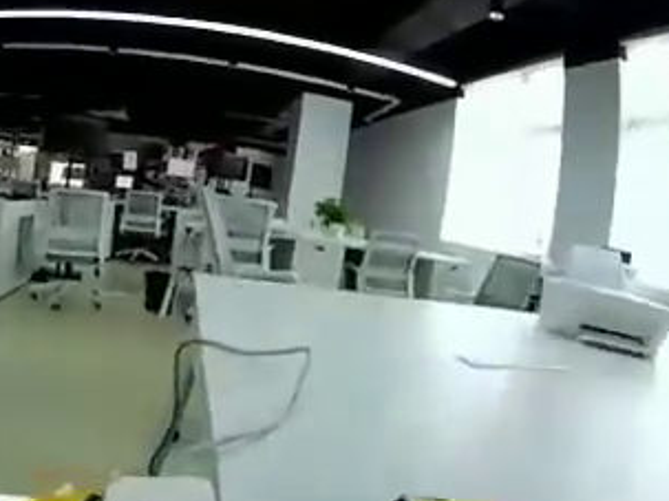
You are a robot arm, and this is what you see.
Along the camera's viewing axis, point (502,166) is 419 centimeters out.
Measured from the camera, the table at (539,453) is 45 centimeters away.
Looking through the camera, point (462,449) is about 44 centimeters away.
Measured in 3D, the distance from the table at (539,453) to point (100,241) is 332 centimeters.
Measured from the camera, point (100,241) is 311 centimeters away.
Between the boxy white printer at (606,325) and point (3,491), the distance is 187 centimeters.
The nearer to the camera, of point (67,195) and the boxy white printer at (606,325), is the boxy white printer at (606,325).
